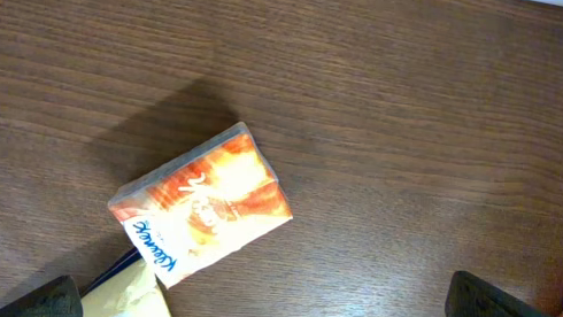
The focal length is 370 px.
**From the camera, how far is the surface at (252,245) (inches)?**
8.3 in

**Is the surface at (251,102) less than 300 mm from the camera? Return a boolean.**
True

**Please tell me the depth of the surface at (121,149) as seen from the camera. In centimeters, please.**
19.0 cm

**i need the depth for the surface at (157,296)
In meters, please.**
0.191 m

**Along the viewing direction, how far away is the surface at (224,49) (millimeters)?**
188 mm

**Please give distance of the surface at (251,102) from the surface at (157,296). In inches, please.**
4.4 in

